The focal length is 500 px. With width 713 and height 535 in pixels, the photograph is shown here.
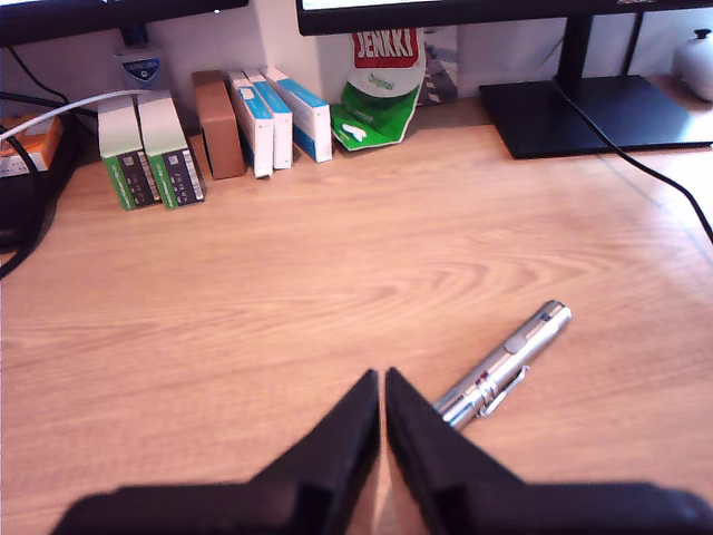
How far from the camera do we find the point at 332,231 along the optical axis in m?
0.377

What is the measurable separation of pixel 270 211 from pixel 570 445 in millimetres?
278

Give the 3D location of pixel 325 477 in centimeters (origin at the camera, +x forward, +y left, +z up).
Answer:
(8.0, 0.7, -3.2)

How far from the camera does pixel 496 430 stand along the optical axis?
9.26 inches

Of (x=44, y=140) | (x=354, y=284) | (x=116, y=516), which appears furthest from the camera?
(x=44, y=140)

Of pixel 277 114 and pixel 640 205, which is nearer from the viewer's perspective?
pixel 640 205

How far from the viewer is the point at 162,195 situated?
1.330 feet

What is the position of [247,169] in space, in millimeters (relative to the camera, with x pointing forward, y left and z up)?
(471, 113, 101)

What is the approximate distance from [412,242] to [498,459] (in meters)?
0.175

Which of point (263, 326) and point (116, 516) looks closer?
point (116, 516)

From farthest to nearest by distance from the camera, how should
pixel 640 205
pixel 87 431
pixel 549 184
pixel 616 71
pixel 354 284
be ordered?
pixel 616 71, pixel 549 184, pixel 640 205, pixel 354 284, pixel 87 431

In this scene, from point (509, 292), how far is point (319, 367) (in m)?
0.127

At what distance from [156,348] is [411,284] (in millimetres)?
157

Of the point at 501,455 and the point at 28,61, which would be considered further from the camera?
the point at 28,61

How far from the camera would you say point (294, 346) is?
285 mm

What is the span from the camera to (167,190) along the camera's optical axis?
404mm

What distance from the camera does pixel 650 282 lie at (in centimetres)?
31.2

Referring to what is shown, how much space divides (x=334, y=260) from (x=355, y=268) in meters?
0.018

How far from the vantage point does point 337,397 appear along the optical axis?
25.5 cm

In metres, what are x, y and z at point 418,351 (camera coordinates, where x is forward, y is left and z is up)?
(0.277, -0.027, -0.041)

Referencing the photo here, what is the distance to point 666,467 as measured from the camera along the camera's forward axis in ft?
0.711

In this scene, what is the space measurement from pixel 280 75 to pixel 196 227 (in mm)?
233

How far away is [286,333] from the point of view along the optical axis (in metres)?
0.294
